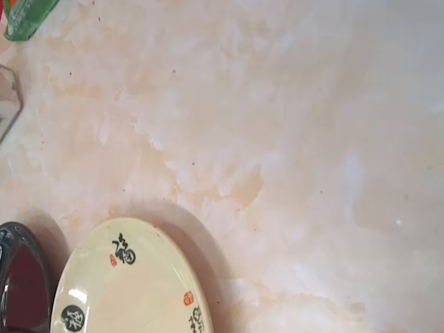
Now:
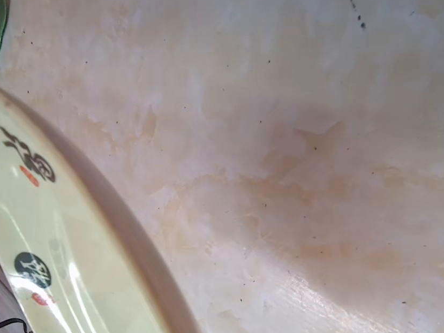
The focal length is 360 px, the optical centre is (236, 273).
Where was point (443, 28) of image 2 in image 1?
out of view
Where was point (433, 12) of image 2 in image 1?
out of view
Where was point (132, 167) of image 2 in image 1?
[195, 230]
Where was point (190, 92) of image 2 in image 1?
[341, 177]
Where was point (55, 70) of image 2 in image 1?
[121, 64]
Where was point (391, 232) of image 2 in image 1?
out of view
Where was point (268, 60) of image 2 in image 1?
out of view
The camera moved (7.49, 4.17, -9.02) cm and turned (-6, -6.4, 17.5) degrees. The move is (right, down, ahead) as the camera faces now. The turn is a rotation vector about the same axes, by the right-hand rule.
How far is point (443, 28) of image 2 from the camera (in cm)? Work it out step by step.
Match in image 1: out of view, so can't triangulate
Depth by eye ≈ 14.2 cm
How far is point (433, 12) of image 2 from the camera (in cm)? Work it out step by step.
Match in image 1: out of view, so can't triangulate
Depth by eye ≈ 14.3 cm
